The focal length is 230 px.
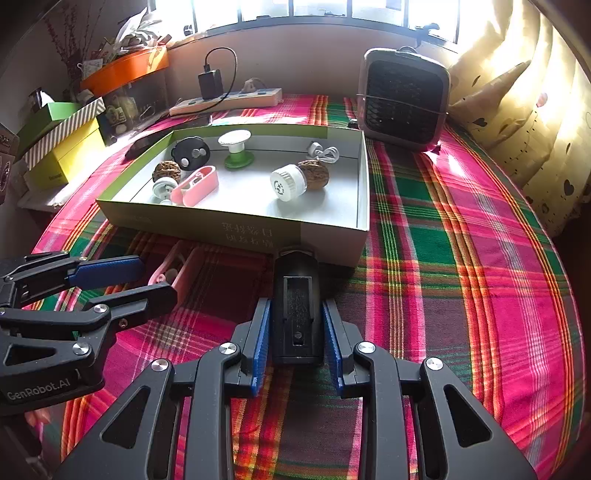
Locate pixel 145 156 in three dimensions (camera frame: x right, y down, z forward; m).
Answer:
(-0.175, -0.107, 0.210)

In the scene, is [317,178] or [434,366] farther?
[317,178]

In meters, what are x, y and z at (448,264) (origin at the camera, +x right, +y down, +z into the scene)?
(0.118, 0.013, 0.145)

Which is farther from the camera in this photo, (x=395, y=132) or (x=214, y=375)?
(x=395, y=132)

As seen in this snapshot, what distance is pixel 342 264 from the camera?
14.4 centimetres

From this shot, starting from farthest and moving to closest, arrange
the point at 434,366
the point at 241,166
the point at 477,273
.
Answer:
the point at 241,166 → the point at 477,273 → the point at 434,366

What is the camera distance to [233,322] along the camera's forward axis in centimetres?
12.6

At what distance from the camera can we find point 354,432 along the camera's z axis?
84 millimetres

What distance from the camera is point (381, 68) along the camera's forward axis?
0.193 meters

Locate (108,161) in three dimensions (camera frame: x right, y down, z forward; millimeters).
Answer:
(-360, -168, 307)

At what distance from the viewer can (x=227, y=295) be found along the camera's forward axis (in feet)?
0.450

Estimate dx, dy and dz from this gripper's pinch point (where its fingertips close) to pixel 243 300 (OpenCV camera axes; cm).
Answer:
(-3.2, -0.4, 0.6)

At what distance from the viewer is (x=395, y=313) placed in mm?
125

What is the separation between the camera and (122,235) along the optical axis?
0.577 feet

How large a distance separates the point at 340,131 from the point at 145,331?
24.6 cm

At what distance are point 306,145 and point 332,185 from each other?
68 millimetres

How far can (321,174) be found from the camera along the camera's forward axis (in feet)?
0.601

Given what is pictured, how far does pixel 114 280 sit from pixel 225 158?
6.85 inches

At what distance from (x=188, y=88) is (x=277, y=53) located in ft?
0.945

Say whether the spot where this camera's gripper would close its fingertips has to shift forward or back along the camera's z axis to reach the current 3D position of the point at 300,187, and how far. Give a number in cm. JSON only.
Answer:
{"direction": "forward", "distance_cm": 4.6}

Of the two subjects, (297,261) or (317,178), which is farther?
(317,178)

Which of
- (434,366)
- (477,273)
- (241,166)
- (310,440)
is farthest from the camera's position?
(241,166)

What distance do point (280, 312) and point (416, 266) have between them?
0.103 metres

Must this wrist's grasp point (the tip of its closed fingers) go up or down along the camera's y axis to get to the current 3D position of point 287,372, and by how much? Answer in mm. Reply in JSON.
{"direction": "down", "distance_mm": 29}

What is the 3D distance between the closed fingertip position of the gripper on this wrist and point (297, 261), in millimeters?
29

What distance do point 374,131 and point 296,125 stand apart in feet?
0.367

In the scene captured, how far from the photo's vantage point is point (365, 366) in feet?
0.236
